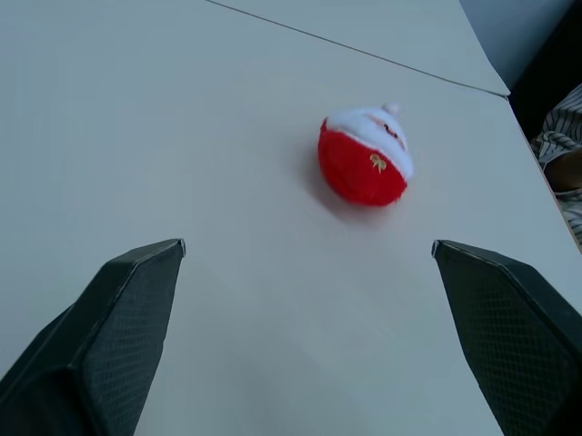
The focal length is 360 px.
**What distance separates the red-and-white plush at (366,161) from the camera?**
Looks like 20.2 cm.

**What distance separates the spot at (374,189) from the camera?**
Looks like 20.5 cm.

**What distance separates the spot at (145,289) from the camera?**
Looks like 7.5 cm.

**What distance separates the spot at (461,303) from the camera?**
Looks like 8.8 cm.

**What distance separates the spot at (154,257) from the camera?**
Looks like 8.0 cm.

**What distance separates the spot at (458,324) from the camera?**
Looks like 9.0 cm.

